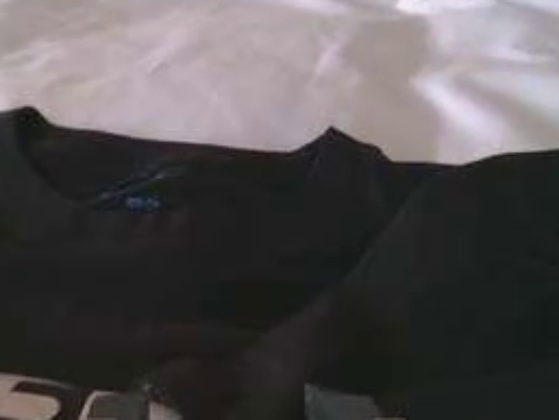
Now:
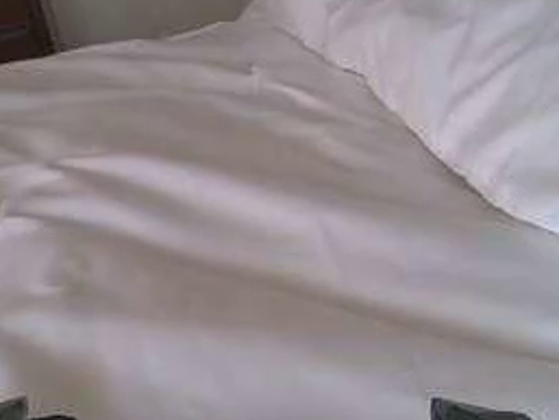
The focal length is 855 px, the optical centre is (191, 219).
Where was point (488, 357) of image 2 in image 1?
out of view
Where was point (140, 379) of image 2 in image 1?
out of view
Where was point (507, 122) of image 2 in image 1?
out of view
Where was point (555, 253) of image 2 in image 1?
out of view
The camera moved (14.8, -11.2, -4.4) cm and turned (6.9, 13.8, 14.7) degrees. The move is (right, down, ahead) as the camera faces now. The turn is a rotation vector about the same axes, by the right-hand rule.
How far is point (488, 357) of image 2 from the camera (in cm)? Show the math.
In image 1: out of view, so can't triangulate
Depth by eye: about 41.2 cm
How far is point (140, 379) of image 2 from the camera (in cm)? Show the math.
In image 1: out of view, so can't triangulate
Depth by eye: about 47.1 cm
